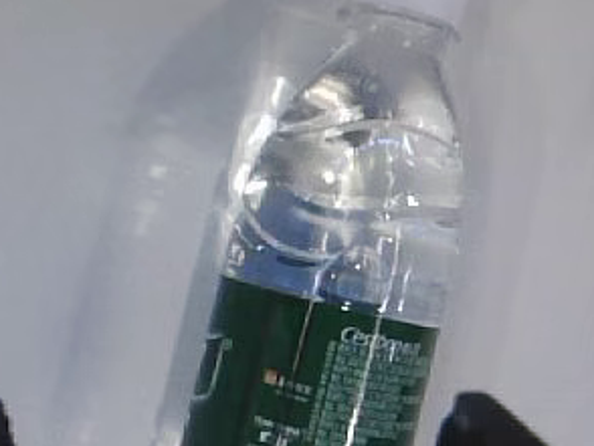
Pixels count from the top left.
**Question:** Can you see whether the point at (419, 434) or the bottle @ (330, 317) is farther from the camera? Use a full sentence.
**Answer:** As for the point at (419, 434) and the bottle @ (330, 317), the farther away is the point at (419, 434).

**Question:** How far does the point at (269, 204) lie from the point of view of this shot? A rough figure will do. Use a full sentence.
**Answer:** Looking through the camera, the point at (269, 204) is about 25 cm away.

**Question:** Looking at this photo, what's the depth of the point at (237, 400)? A rough figure will do. Use a full sentence.
**Answer:** The distance from the camera to the point at (237, 400) is 24 cm.

**Question:** Can you tell how far the point at (522, 126) is from the camera? A rough figure will do. Use a full sentence.
**Answer:** From the viewpoint of this photo, the point at (522, 126) is 30 cm away.

**Question:** Given 20 cm, is the point at (328, 243) nearer the camera than that? Write 1 for yes and 0 for no.
**Answer:** 0

**Question:** Please report the distance between the lens and the point at (403, 317). A rough figure will do. Use a full sentence.
**Answer:** Relative to the camera, the point at (403, 317) sits at a depth of 24 cm.

**Question:** Estimate how far the point at (237, 400) lies from the bottle @ (330, 317) in the physical scene. A rough figure will do. Tell me briefly.
**Answer:** Straight-line distance, the bottle @ (330, 317) to the point at (237, 400): 3 cm.

**Question:** Find the distance between the point at (332, 390) and the camera. A rough figure will do. Tell me briefly.
**Answer:** The point at (332, 390) is at a depth of 24 cm.

